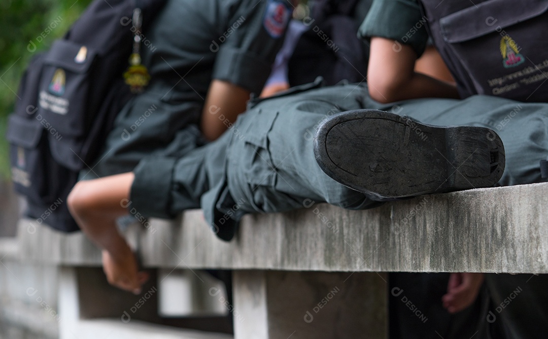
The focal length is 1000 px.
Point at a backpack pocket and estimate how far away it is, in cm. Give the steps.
Position in the image: (66, 87)
Endpoints: (63, 135), (69, 41)
Size in the image = √((69 - 63)² + (135 - 41)²) = 94 px
True size ≈ 20.8 cm
Depth = focal length × true size / size in the image = 1000 × 20.8 / 94 = 221.3 cm
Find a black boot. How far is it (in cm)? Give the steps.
Position in the image: (406, 154)
Endpoints: (314, 145), (503, 164)
Size in the image = √((503 - 314)² + (164 - 145)²) = 190 px
True size ≈ 27.5 cm
Depth = focal length × true size / size in the image = 1000 × 27.5 / 190 = 144.7 cm
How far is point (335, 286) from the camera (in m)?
1.96
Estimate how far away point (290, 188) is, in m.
1.68
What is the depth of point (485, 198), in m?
1.46
